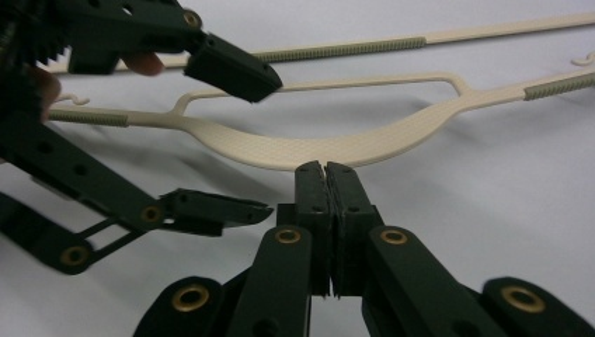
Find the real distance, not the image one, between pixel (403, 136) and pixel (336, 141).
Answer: About 2.6 centimetres.
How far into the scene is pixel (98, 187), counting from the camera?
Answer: About 9.1 centimetres.
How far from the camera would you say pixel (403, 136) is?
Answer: About 11.6 centimetres.
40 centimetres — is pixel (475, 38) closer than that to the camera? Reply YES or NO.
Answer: YES.
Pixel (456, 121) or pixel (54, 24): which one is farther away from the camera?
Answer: Pixel (456, 121).
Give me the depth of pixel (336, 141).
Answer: About 11.7 centimetres.
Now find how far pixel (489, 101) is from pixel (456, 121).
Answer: About 3.6 centimetres.
